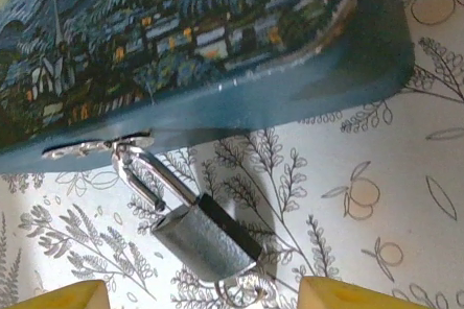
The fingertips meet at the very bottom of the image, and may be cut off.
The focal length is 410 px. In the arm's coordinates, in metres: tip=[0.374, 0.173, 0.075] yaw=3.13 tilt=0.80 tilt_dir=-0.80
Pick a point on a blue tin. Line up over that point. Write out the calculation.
Blue tin: at (175, 18)
Going straight down, the gripper lands at: (303, 256)
Gap right in the image: about 0.004 m
Gap up in the image: about 0.060 m
Image right, in the arm's axes = (cos(yaw), sin(yaw)) = (cos(3.13), sin(3.13)) = (-1.000, 0.012)
Image up, in the arm's axes = (-sin(yaw), cos(yaw)) = (-0.012, -1.000)
Move = gap right * image right + gap up * image up = 0.004 * (-1.000, 0.012) + 0.060 * (-0.012, -1.000) = (-0.005, -0.060) m
New position = tip + move = (0.374, 0.173) + (-0.005, -0.060) = (0.369, 0.113) m
Length of the move = sqrt((-0.005)^2 + (-0.060)^2) = 0.060 m
Lined up before the move (within 0.02 m)? 0.060 >= 0.02, so no
